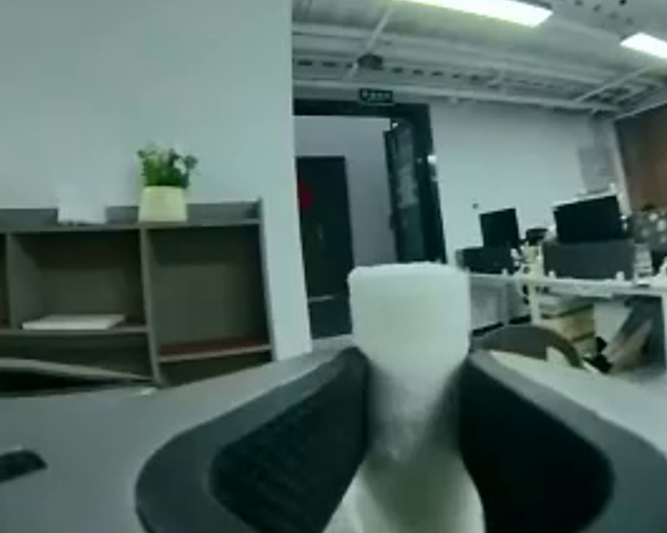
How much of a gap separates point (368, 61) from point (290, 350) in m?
2.199

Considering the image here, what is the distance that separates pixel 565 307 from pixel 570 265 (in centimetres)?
42.4

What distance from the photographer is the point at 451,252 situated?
3.615 metres

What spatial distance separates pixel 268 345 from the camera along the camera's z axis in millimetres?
832

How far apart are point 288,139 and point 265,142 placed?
58 millimetres

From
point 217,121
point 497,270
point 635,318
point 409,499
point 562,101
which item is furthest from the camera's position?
point 562,101

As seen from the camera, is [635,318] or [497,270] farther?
[497,270]

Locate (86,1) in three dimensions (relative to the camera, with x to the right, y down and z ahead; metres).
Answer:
(-0.704, -0.655, 0.803)

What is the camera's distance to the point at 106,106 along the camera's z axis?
0.842 meters

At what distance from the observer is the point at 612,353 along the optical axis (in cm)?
222.0

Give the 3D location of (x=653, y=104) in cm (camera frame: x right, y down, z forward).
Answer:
(366.9, -172.8, 312.7)

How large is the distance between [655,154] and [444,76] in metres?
2.807

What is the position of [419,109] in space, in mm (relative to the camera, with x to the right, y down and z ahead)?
(837, -1572, 3516)

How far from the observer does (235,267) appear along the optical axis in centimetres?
92.4

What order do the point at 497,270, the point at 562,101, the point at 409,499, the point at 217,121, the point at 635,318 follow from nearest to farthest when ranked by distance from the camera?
the point at 409,499
the point at 217,121
the point at 635,318
the point at 497,270
the point at 562,101

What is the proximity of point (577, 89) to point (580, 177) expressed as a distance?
108.4 centimetres

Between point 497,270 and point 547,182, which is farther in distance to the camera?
point 547,182

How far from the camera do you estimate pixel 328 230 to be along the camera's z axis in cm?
387.0

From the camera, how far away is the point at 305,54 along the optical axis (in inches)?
110.72

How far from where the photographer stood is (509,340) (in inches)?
66.43

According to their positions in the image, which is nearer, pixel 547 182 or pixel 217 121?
pixel 217 121

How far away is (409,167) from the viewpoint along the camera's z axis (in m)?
3.722

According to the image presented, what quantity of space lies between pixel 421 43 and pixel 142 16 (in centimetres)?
221.0
